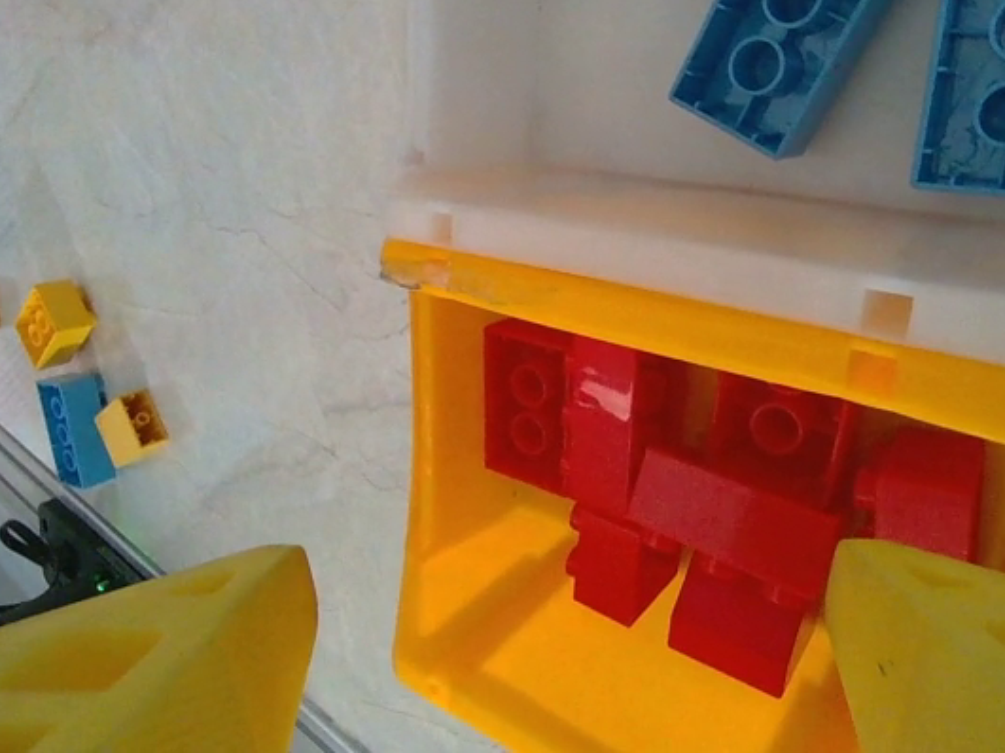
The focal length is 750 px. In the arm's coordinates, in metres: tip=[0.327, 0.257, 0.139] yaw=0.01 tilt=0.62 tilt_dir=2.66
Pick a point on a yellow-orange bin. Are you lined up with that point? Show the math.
Yellow-orange bin: at (424, 470)
Going straight down, the gripper lands at: (790, 385)
Offset right in the image ~ -0.106 m
Offset up in the image ~ -0.039 m
Image right, in the arm's axes = (cos(yaw), sin(yaw)) = (cos(0.01), sin(0.01)) = (1.000, 0.010)
Image up, in the arm's axes = (-sin(yaw), cos(yaw)) = (-0.010, 1.000)
Move = offset right * image right + offset up * image up = -0.106 * (1.000, 0.010) + (-0.039) * (-0.010, 1.000) = (-0.106, -0.040) m
Goal = tip + move = (0.327, 0.257) + (-0.106, -0.040) = (0.221, 0.217) m
Length of the move = sqrt((-0.106)**2 + (-0.040)**2) = 0.113 m
Lined up (within 0.02 m)? 0.113 >= 0.02, so no
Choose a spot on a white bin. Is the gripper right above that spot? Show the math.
White bin: at (472, 72)
Going straight down, the gripper lands at: (790, 385)
Offset right in the image ~ -0.090 m
Offset up in the image ~ 0.078 m
Image right, in the arm's axes = (cos(yaw), sin(yaw)) = (cos(0.01), sin(0.01)) = (1.000, 0.010)
Image up, in the arm's axes = (-sin(yaw), cos(yaw)) = (-0.010, 1.000)
Move = offset right * image right + offset up * image up = -0.090 * (1.000, 0.010) + 0.078 * (-0.010, 1.000) = (-0.091, 0.077) m
Goal = tip + move = (0.327, 0.257) + (-0.091, 0.077) = (0.236, 0.334) m
Length of the move = sqrt((-0.091)**2 + 0.077**2) = 0.119 m
Lined up (within 0.02 m)? 0.119 >= 0.02, so no
